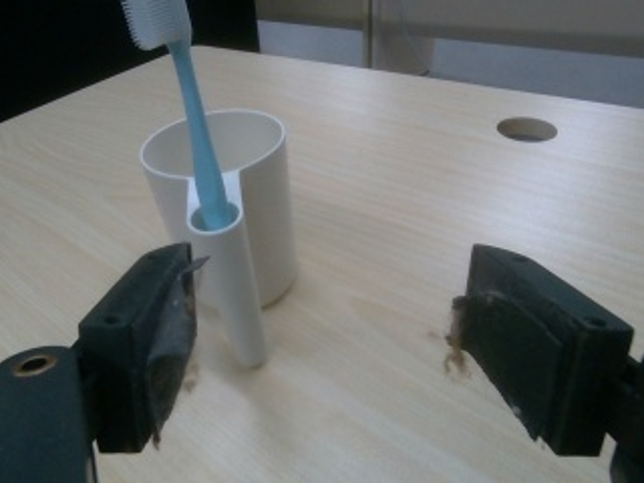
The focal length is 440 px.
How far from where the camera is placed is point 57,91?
23.78 inches

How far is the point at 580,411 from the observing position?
0.073m

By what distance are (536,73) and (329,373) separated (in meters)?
1.738

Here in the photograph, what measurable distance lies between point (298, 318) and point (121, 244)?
15.6 cm

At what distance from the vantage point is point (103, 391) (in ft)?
0.218

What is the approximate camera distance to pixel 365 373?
0.748ft

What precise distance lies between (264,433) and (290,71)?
0.482 metres

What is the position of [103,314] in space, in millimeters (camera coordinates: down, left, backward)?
(12, 35, -68)

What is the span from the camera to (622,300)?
0.257 metres

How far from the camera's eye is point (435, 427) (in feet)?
0.672

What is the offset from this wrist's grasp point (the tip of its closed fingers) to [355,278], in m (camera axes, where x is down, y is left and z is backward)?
(0.017, -0.020, -0.167)

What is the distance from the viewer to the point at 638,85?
148.6cm

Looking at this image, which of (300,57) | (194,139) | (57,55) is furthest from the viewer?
(300,57)

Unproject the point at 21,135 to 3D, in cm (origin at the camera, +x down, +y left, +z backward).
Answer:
(-12.3, 35.0, -48.2)

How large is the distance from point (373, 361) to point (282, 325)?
5.6cm

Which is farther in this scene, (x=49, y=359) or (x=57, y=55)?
(x=57, y=55)

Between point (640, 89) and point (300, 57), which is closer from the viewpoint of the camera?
point (640, 89)

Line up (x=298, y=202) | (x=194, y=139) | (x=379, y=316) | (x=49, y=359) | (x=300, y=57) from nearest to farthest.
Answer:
(x=49, y=359)
(x=194, y=139)
(x=379, y=316)
(x=298, y=202)
(x=300, y=57)

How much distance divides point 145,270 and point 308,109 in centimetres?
41.9

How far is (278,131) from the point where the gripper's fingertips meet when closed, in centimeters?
13.5

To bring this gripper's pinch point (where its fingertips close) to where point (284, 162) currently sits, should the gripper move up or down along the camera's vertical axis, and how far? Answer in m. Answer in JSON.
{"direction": "up", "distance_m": 0.047}

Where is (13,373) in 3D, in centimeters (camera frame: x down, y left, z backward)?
(1.9, 4.4, -5.9)

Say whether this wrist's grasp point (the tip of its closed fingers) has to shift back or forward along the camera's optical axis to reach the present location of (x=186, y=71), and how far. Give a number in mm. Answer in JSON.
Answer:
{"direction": "forward", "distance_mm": 30}

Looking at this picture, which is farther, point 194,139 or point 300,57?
point 300,57

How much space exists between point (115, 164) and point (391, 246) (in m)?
0.285

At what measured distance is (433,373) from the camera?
226 mm

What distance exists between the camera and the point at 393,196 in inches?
13.58
